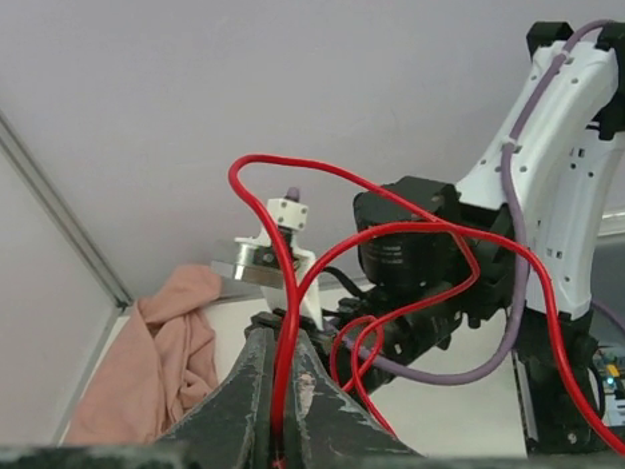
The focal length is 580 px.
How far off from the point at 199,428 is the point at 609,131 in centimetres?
55.7

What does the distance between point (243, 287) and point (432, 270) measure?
0.707m

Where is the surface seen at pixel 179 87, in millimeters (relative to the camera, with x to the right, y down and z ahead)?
(-197, -216, 856)

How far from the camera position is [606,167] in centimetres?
56.3

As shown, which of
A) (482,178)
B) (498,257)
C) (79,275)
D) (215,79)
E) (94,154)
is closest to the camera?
(498,257)

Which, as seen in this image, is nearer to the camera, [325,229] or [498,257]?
[498,257]

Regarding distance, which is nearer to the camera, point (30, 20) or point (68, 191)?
point (30, 20)

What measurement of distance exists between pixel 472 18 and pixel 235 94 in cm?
33.7

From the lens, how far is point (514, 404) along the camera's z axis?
0.718m

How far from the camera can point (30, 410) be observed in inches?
35.03

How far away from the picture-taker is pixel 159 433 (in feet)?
2.542

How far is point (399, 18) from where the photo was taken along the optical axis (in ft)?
2.503

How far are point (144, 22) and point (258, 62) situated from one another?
16.4 cm

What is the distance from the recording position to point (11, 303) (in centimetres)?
89.6

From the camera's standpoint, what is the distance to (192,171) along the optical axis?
95.0cm

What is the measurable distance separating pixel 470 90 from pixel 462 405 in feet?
1.395

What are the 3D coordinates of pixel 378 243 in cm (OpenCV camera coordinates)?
(4.0, 0.6, 36.0)

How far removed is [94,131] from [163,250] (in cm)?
25.7

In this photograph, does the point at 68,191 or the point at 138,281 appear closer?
the point at 68,191

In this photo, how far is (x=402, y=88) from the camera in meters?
0.823

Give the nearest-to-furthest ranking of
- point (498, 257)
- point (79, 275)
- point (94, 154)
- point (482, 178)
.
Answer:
point (498, 257)
point (482, 178)
point (94, 154)
point (79, 275)

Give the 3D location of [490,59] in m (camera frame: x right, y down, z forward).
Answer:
(0.235, -0.231, 0.786)

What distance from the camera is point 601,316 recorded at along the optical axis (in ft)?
2.551
